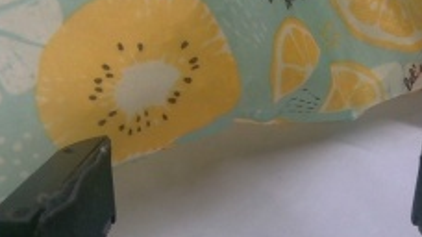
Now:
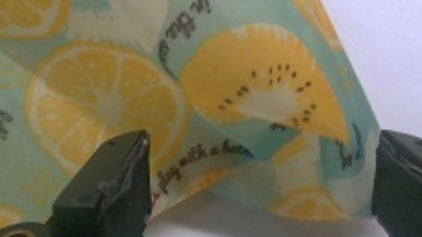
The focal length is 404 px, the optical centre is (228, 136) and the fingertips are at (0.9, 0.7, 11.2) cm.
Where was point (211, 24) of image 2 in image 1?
out of view
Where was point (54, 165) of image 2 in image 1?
[339, 20]
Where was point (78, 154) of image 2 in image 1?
[365, 10]
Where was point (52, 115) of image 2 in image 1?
out of view
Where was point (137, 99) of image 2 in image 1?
out of view
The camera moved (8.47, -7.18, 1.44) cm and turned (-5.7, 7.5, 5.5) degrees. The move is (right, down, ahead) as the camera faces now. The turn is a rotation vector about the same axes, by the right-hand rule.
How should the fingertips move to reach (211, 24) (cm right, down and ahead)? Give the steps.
In image 1: out of view, so can't triangulate
Estimated depth ~ 12.3 cm
Right of the camera = (x - centre x) * depth / focal length = (211 - 228) * 12.3 / 404 = -0.5 cm
Down from the camera = (y - centre y) * depth / focal length = (24 - 136) * 12.3 / 404 = -3.4 cm
From the fingertips = (right, down, depth) - fingertips = (-0.5, -3.4, 12.3) - (0.9, 0.7, 11.2) = (-1.4, -4.1, 1.1) cm
If I closed now, would that point be between the fingertips? no
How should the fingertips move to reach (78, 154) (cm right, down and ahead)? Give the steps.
In image 1: (365, 10)
Lens distortion: small
Without the rotation = (365, 10) rotated by (5.7, -7.5, -5.5) degrees = (298, -41)
Parallax in x = 298 - 78 = 220 px
Pixels from centre = 298 - 228 = 70 px
Depth = (focal length * move right - pixels from centre * move ahead) / parallax = (404 * 8.47 - 70 * 1.44) / 220 = (3421.88 - 100.8) / 220 = 3321.08 / 220 = 15.1 cm
Right of the camera = (x - centre x) * depth / focal length = (78 - 228) * 15.1 / 404 = -5.6 cm
Down from the camera = (y - centre y) * depth / focal length = (154 - 136) * 15.1 / 404 = 0.7 cm
From the fingertips = (right, down, depth) - fingertips = (-5.6, 0.7, 15.1) - (0.9, 0.7, 11.2) = (-6.5, 0.0, 3.9) cm
If I closed now, would that point be between the fingertips? no
